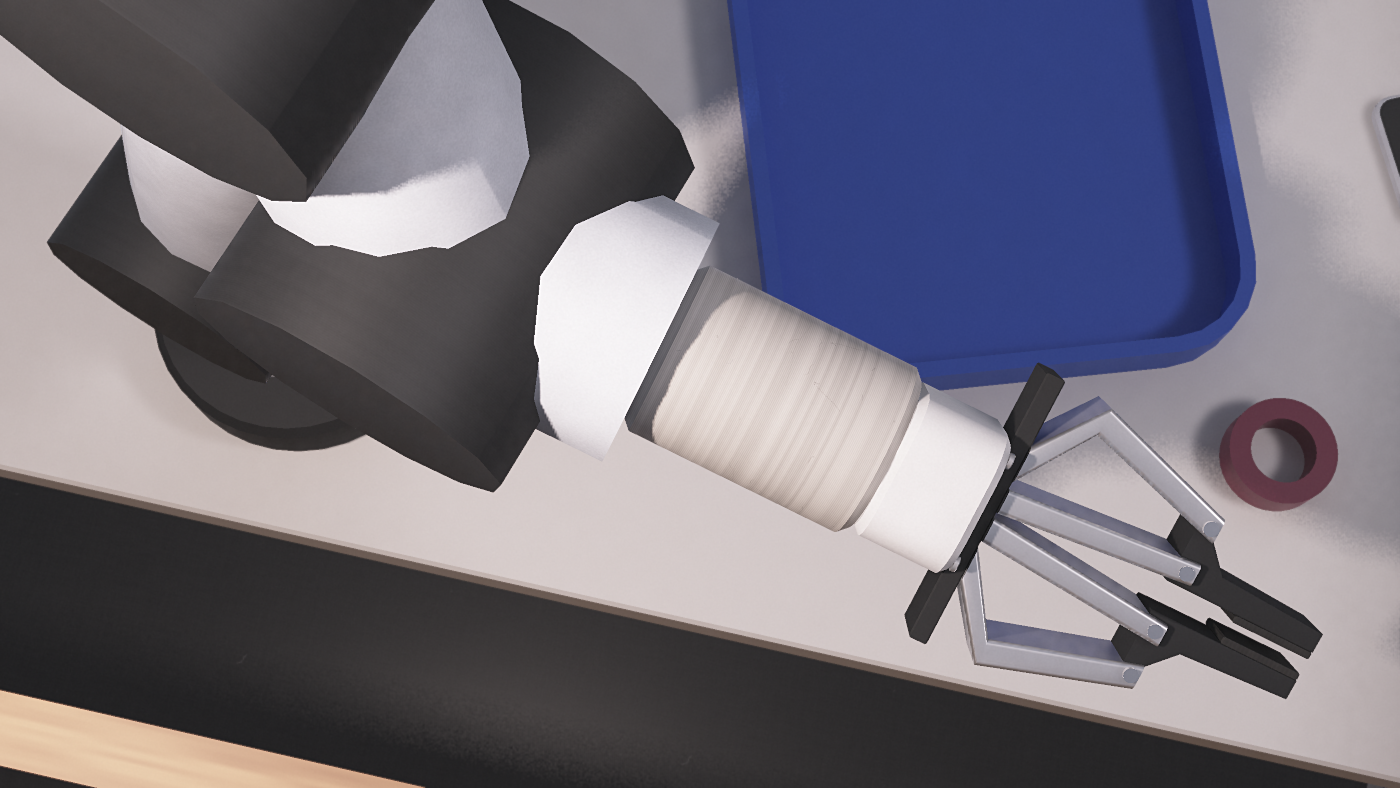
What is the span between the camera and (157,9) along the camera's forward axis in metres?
0.421

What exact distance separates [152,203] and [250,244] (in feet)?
0.567

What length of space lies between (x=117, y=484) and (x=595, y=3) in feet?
1.135

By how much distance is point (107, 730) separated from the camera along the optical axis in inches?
21.77

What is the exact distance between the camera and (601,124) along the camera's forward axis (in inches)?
21.62

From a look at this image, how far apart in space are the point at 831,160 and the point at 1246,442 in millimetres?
250

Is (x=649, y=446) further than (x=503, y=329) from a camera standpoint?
Yes

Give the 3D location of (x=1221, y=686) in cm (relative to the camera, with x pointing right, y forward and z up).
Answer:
(25.0, 94.3, -14.0)

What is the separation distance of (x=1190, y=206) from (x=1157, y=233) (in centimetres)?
2.3

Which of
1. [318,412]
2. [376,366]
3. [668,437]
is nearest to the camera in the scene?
[376,366]

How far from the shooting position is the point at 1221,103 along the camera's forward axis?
3.244ft

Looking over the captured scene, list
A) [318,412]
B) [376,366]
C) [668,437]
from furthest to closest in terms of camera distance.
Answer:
1. [318,412]
2. [668,437]
3. [376,366]

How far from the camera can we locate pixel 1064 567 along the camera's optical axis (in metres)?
0.577

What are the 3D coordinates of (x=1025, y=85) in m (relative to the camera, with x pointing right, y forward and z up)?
(0.169, 1.018, 0.160)

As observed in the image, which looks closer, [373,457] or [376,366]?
[376,366]

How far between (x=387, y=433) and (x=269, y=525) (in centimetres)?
38.4

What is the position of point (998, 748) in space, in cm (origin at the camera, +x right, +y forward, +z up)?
(23.9, 157.5, -28.4)

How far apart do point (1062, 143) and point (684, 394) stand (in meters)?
0.505

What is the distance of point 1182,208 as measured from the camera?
1.002 meters

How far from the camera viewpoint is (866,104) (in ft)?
3.326

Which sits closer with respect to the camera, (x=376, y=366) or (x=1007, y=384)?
(x=376, y=366)

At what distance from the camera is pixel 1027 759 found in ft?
5.161

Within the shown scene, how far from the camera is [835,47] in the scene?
3.352 feet
